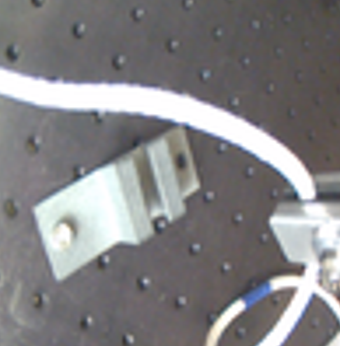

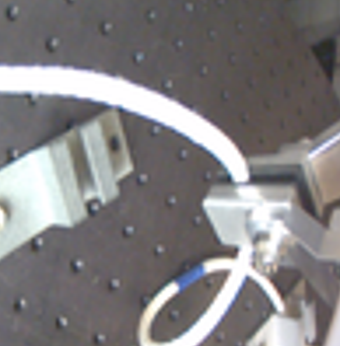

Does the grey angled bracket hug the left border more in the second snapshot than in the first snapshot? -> yes
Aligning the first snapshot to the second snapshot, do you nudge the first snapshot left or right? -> left
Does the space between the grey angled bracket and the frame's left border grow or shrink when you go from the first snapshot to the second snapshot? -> shrink
